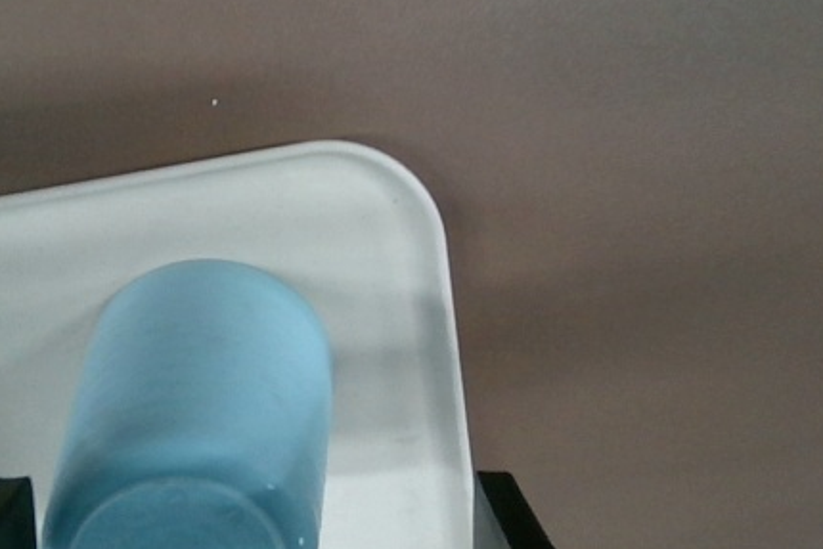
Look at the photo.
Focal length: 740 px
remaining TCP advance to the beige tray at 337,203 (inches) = 2
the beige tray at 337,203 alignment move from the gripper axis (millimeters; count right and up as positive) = (+20, +59)
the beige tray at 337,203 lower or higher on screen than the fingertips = higher
